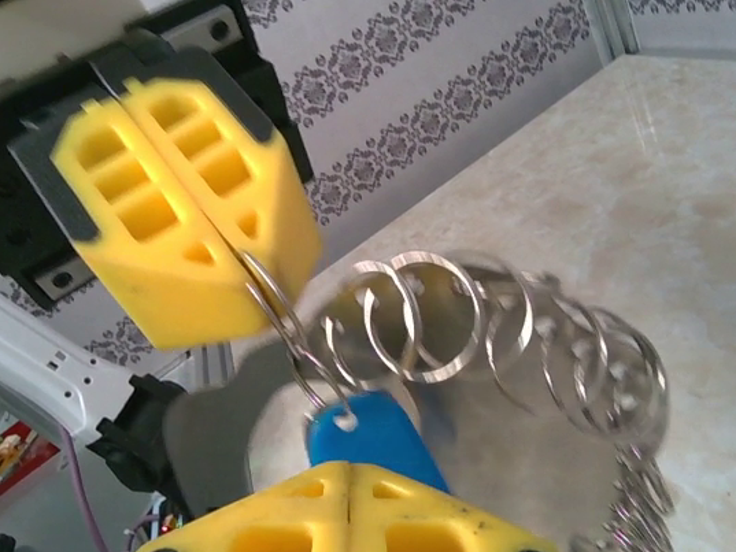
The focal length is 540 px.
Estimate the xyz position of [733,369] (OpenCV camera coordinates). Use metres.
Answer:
(0.248, 0.063, 0.370)

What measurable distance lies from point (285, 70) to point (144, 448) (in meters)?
0.50

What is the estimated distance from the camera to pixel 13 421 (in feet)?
3.27

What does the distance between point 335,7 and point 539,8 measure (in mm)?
302

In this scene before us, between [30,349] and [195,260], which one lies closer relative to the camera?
[195,260]

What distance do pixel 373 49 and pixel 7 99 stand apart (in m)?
0.67

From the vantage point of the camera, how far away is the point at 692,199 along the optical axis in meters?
0.51

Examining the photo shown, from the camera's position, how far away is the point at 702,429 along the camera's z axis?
1.149 ft

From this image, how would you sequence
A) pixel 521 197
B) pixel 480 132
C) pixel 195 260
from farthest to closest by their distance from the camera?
1. pixel 480 132
2. pixel 521 197
3. pixel 195 260

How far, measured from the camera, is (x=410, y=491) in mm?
78

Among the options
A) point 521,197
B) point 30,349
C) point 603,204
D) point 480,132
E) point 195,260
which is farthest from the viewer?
point 480,132

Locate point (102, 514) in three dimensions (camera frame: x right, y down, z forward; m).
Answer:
(-0.318, 0.285, 0.622)

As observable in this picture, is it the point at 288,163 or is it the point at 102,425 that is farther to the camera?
the point at 102,425

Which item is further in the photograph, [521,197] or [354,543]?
[521,197]

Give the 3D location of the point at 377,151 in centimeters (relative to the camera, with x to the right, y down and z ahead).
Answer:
(1.3, -18.2, 79.4)

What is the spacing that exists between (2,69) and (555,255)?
1.637ft

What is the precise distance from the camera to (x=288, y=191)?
0.394ft

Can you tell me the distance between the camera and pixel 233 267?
105 millimetres

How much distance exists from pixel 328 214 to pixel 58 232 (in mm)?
660

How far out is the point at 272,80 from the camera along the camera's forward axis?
0.18 meters

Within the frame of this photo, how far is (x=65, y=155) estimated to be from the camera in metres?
0.12

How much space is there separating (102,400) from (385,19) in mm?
584

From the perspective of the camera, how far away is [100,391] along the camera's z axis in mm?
448
